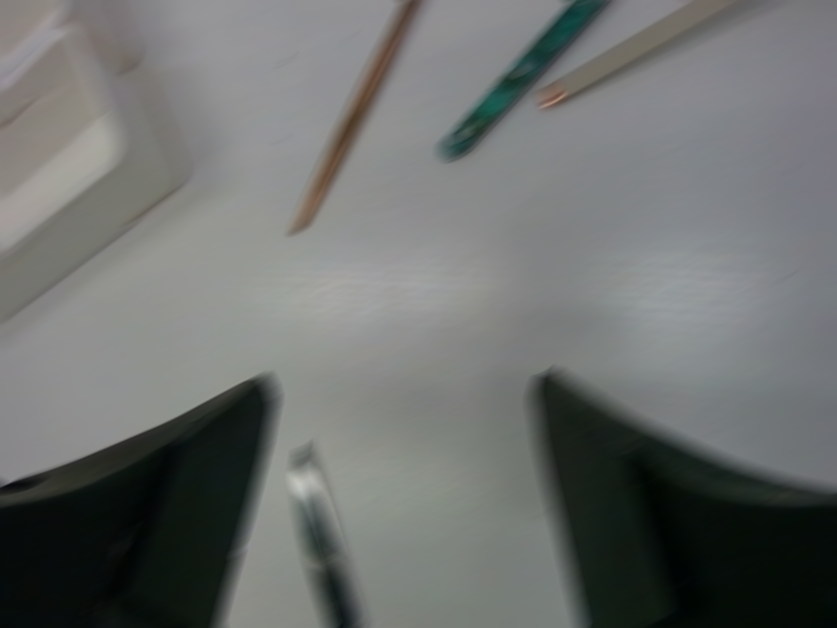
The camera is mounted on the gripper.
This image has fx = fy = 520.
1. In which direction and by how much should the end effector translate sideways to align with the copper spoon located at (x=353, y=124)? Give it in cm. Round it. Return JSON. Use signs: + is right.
{"right_cm": -3}
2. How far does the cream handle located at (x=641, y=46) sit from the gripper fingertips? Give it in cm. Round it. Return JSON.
{"result_cm": 21}
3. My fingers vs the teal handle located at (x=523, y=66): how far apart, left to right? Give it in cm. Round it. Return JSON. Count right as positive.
{"right_cm": 6}
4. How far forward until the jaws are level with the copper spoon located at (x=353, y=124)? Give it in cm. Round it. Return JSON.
{"result_cm": 20}
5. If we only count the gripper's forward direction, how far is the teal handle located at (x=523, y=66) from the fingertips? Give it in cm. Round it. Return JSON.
{"result_cm": 19}
